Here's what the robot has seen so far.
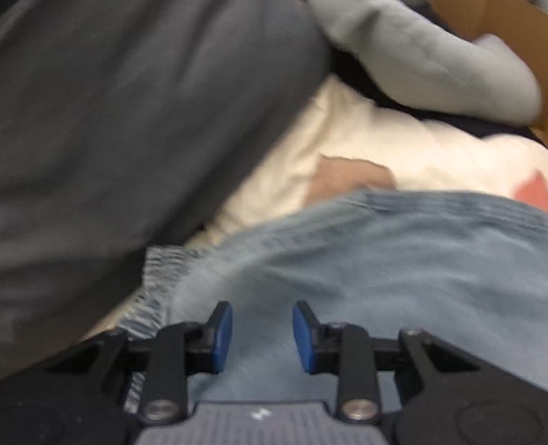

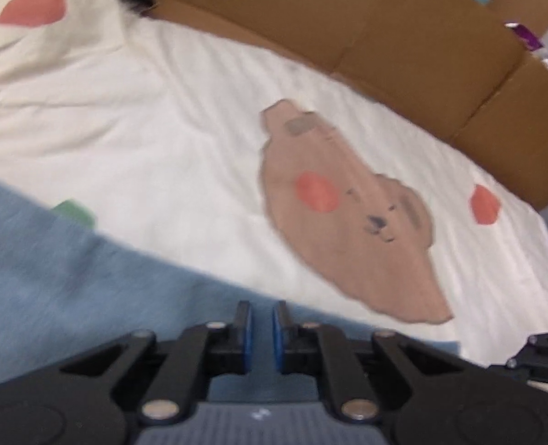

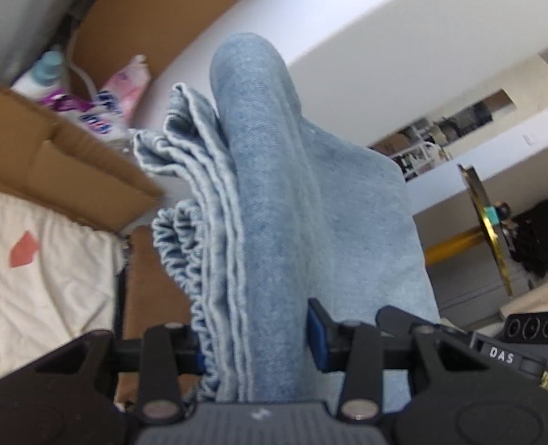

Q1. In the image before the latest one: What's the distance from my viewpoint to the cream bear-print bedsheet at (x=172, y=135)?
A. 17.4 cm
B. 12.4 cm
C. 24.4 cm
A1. C. 24.4 cm

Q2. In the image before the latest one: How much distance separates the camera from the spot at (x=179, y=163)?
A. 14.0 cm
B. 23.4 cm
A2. B. 23.4 cm

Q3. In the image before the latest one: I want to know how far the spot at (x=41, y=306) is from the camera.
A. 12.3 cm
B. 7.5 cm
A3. A. 12.3 cm

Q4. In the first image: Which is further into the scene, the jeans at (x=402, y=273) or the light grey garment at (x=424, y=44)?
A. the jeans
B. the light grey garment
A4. B. the light grey garment

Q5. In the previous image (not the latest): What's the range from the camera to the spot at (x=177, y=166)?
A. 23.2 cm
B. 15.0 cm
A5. A. 23.2 cm

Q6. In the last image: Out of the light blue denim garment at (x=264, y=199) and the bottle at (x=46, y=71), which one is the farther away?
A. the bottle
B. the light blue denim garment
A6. A. the bottle

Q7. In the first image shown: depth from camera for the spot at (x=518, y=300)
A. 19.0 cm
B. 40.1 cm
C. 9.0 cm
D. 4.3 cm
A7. A. 19.0 cm

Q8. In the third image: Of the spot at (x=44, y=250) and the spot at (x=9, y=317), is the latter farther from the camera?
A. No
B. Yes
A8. A. No

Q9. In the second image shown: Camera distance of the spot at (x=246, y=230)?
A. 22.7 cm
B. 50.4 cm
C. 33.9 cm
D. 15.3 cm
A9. A. 22.7 cm

